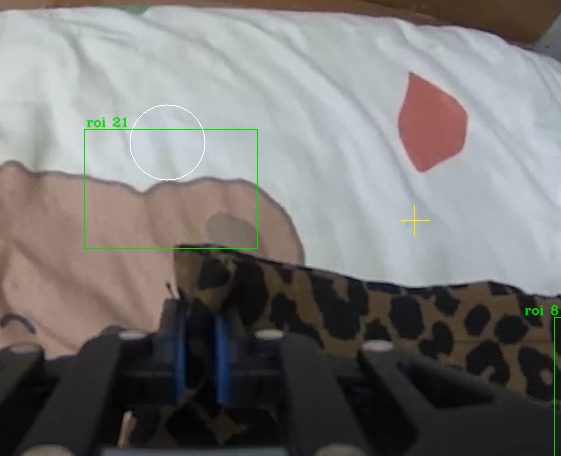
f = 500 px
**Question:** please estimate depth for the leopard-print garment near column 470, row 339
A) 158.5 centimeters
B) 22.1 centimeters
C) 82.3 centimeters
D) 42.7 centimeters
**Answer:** B

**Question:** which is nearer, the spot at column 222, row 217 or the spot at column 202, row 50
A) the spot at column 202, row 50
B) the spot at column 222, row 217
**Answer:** B

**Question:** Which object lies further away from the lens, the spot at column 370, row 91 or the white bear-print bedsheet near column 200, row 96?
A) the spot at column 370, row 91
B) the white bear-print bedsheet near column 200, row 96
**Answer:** A

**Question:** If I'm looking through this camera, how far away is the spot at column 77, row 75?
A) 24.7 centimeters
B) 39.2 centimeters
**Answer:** A

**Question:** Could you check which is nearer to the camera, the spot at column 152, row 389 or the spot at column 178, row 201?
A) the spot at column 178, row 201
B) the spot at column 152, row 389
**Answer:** B

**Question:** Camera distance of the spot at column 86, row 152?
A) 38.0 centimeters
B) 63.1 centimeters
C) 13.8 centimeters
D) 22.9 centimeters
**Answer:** D

